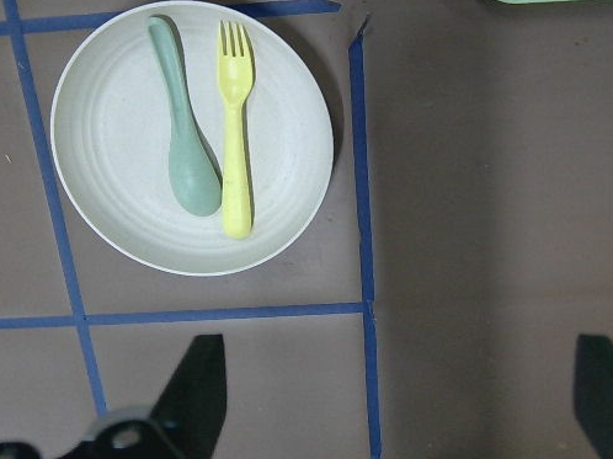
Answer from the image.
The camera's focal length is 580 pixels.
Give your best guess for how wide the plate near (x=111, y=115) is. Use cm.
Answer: Around 20 centimetres
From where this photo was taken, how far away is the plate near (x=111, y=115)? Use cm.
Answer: Around 43 centimetres
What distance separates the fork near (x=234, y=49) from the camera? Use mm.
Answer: Around 402 millimetres
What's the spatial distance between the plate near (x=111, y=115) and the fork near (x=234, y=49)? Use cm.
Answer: Around 11 centimetres
